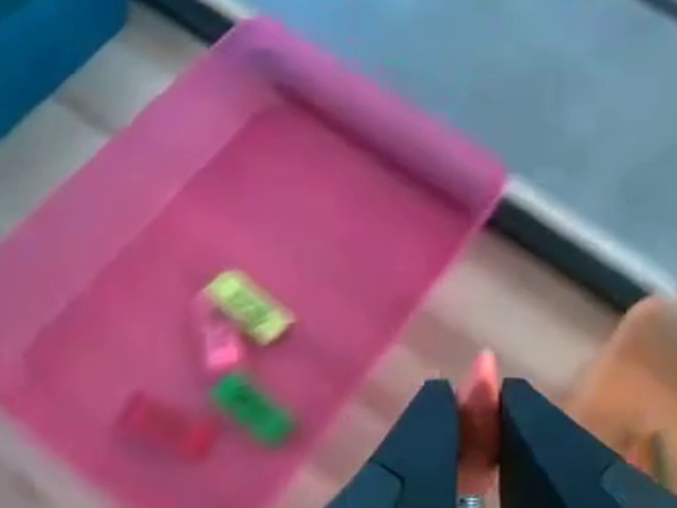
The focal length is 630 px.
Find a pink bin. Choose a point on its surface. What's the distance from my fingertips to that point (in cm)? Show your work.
Where the fingertips would meet: pixel (481, 410), depth ≈ 10.9 cm
Pink bin: pixel (281, 176), depth ≈ 40.9 cm
Forward = object depth − fingertip depth = 40.9 − 10.9 = 30.0 cm
Right of the fingertips ≈ -10.1 cm
Down from the fingertips ≈ -10.1 cm
Distance = √(forward² + right² + down²) = √(30.0² + (-10.1)² + (-10.1)²) = 33.2 cm
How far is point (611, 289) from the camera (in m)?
0.395
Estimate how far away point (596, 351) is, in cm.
39.1
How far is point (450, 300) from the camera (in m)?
0.393
